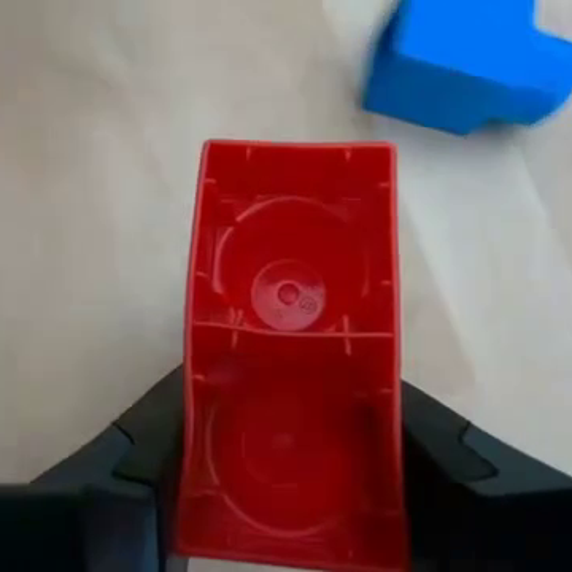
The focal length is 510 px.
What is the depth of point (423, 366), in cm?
16.1
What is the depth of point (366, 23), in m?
0.178
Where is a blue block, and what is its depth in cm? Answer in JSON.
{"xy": [469, 70], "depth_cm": 14.2}
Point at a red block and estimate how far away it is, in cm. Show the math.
Location: (293, 486)
Edge pixels: (187, 354), (398, 357)
Size in the image = √((398 - 187)² + (357 - 354)²) = 211 px
Real size ≈ 3.1 cm
Depth = focal length · real size / size in the image = 510 · 3.1 / 211 = 7.5 cm
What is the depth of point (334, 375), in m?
0.077
